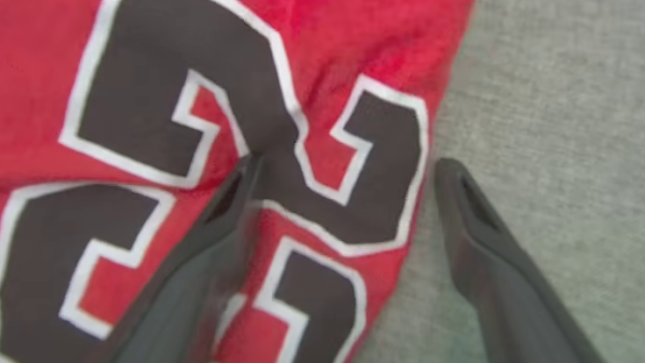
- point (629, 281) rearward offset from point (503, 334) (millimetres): 21
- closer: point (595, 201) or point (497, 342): point (497, 342)
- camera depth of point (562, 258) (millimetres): 93
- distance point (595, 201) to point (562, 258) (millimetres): 16
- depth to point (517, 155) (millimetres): 99
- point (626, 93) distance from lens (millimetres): 100
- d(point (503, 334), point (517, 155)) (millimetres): 46
